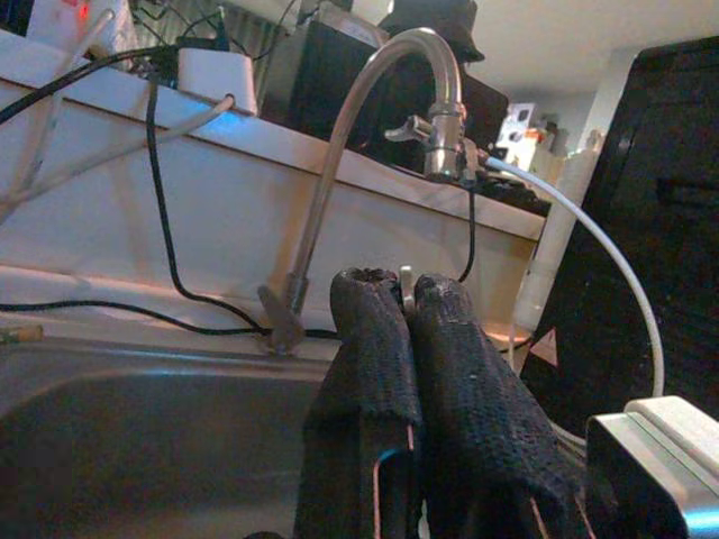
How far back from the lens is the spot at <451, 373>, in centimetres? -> 6.6 centimetres.
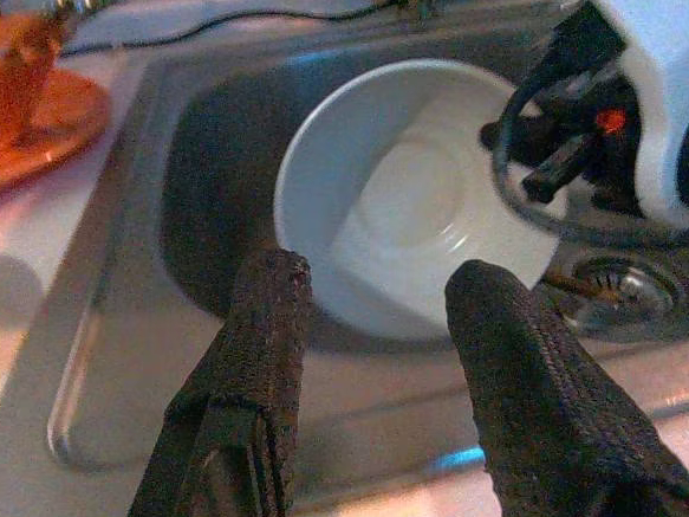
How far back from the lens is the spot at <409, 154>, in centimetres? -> 30.2 centimetres.
